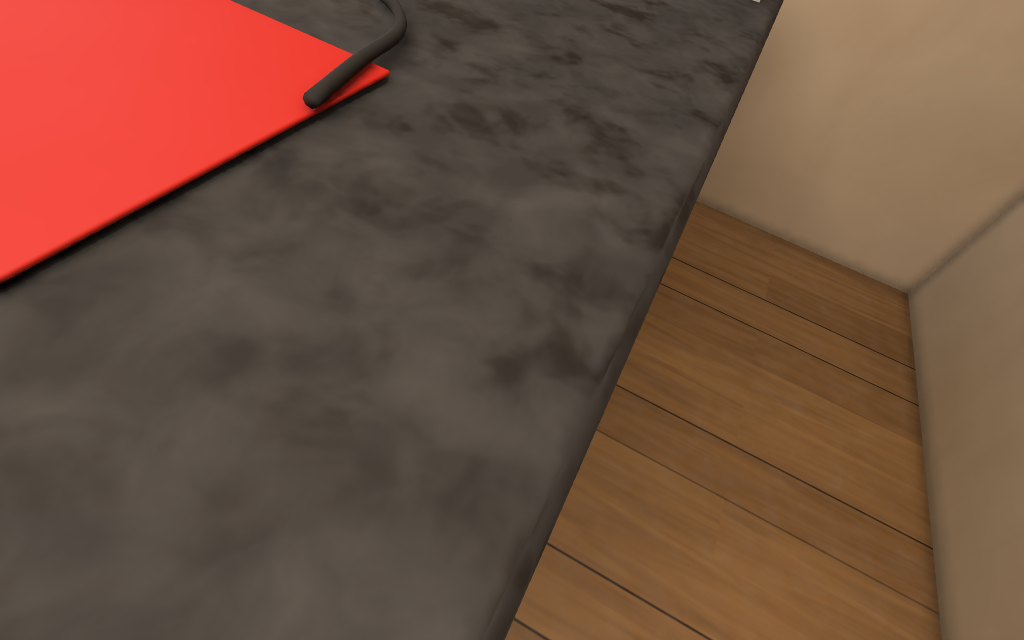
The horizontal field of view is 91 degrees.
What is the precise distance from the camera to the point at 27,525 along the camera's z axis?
150 mm

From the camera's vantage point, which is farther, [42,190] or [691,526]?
[691,526]

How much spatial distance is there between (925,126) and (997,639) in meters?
1.142

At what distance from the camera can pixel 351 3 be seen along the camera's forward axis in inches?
16.92

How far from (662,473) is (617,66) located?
0.800 m

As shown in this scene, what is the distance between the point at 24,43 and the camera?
0.291 m

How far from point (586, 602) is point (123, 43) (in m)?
0.901

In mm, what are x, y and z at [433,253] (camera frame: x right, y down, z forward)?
(-40, -34, 255)

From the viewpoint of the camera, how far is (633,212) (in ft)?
1.018

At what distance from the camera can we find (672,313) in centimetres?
130.6

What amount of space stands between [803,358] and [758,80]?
76.4 centimetres

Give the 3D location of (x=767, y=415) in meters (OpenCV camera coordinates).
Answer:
(0.587, 0.219, 1.149)

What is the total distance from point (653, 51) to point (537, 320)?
38.4 cm

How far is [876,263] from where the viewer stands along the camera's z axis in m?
1.541

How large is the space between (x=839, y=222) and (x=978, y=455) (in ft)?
2.484

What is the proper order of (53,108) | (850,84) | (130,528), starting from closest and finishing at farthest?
(130,528)
(53,108)
(850,84)

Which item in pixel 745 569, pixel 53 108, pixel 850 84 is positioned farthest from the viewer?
pixel 850 84

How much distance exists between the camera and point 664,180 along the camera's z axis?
1.118ft

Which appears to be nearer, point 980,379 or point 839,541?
point 839,541

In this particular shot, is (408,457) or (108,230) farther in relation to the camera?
(108,230)

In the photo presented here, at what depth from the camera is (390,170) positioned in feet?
0.958

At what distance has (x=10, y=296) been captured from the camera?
19.6 cm

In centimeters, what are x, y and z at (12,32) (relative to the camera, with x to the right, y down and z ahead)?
(-29.6, -17.0, 29.6)
